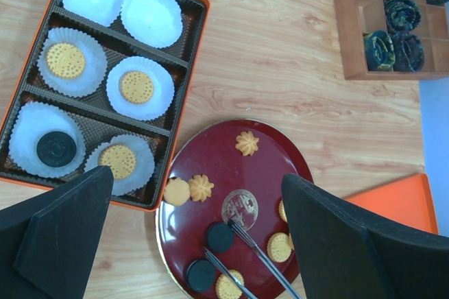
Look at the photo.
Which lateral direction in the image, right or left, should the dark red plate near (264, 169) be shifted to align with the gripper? left
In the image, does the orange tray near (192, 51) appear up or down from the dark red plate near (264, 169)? up
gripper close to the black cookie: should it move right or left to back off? left
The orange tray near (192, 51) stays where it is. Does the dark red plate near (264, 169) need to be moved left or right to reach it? left
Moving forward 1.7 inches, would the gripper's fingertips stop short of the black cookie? yes
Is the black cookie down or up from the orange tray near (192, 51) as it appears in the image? down
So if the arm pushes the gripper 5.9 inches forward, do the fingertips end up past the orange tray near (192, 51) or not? no
